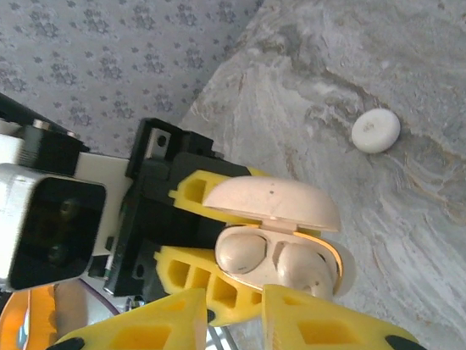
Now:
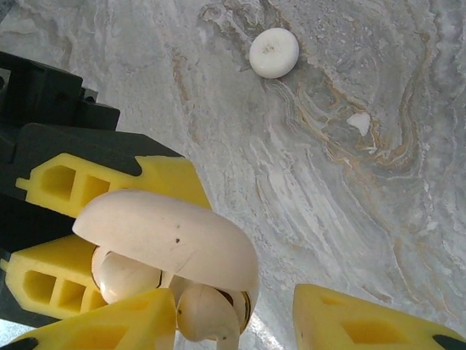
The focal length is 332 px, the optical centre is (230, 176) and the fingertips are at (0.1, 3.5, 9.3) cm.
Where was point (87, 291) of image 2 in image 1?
[212, 276]
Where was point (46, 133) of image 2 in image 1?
[188, 158]
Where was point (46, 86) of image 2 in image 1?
[190, 142]
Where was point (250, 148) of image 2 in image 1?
[363, 220]
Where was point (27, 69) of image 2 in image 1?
[180, 135]
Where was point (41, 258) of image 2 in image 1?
[181, 250]
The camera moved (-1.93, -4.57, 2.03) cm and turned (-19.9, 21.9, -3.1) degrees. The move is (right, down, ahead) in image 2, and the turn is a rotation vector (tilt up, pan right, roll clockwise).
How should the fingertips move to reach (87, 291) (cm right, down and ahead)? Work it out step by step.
Match in image 1: (212, 276)
Lens distortion: small
With the camera's turn undone = (212, 276) rotated by (19.9, -21.9, 3.1) degrees = (75, 156)
Shift in y = 156 − 291 = -135 px
Pixels from centre = 156 − 176 = -20 px
Depth = (focal length × move down − pixels from centre × move ahead) ÷ shift = (332 × (-4.57) − (-20) × 2.03) ÷ (-135) = (-1517.24 − (-40.6)) ÷ (-135) = -1476.64 ÷ (-135) = 10.9 cm
Right of the camera = (x − centre x) × depth ÷ focal length = (87 − 230) × 10.9 ÷ 332 = -4.7 cm
Down from the camera = (y − centre y) × depth ÷ focal length = (291 − 176) × 10.9 ÷ 332 = 3.8 cm
From the fingertips = (right, down, depth) − fingertips = (-4.7, 3.8, 10.9) − (0.1, 3.5, 9.3) = (-4.8, 0.3, 1.6) cm
Between the fingers? maybe
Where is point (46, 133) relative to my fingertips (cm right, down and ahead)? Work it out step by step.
Match in image 1: (188, 158)
Lens distortion: small
With the camera's turn undone = (188, 158) rotated by (19.9, -21.9, 3.1) degrees = (37, 15)
Shift in y = 15 − 133 = -118 px
Pixels from centre = 15 − 176 = -161 px
Depth = (focal length × move down − pixels from centre × move ahead) ÷ shift = (332 × (-4.57) − (-161) × 2.03) ÷ (-118) = (-1517.24 − (-326.83)) ÷ (-118) = -1190.41 ÷ (-118) = 10.1 cm
Right of the camera = (x − centre x) × depth ÷ focal length = (46 − 230) × 10.1 ÷ 332 = -5.6 cm
Down from the camera = (y − centre y) × depth ÷ focal length = (133 − 176) × 10.1 ÷ 332 = -1.3 cm
From the fingertips = (right, down, depth) − fingertips = (-5.6, -1.3, 10.1) − (0.1, 3.5, 9.3) = (-5.7, -4.8, 0.8) cm
Between the fingers? no
